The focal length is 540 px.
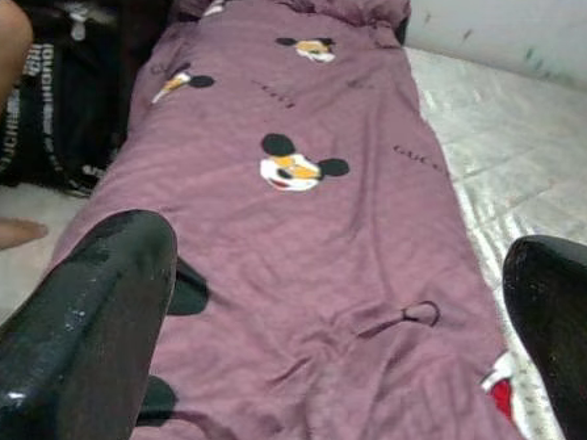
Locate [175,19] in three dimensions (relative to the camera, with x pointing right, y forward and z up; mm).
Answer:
(-306, 1389, 521)

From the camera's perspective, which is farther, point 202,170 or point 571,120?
point 571,120

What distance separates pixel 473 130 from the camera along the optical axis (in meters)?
1.092

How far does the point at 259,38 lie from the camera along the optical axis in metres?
1.145

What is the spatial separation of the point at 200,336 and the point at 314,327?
0.371 feet

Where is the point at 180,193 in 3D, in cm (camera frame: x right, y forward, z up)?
(-14.2, 67.9, 3.3)

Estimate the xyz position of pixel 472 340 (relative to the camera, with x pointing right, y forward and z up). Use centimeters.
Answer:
(18.5, 54.9, -12.5)

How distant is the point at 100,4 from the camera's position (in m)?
1.103

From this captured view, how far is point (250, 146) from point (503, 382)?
18.65 inches

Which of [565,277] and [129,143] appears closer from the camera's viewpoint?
[565,277]

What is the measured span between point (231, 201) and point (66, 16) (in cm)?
70.1

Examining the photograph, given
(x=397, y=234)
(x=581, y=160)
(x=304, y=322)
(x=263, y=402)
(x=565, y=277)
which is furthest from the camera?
(x=581, y=160)

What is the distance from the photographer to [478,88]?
1.310 m

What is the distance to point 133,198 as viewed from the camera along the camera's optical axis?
2.165 feet

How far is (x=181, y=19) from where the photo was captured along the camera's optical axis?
1.381 meters

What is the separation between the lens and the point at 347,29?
130.1cm

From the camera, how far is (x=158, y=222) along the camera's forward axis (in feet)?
0.321

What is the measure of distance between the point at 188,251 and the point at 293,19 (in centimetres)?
85.4

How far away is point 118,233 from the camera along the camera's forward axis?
8.8 cm

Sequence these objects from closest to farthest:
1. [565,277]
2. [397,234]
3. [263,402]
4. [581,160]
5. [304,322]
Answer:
[565,277] → [263,402] → [304,322] → [397,234] → [581,160]

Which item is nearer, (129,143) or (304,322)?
(304,322)

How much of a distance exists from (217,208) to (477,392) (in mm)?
365

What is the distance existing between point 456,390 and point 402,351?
5.7 centimetres
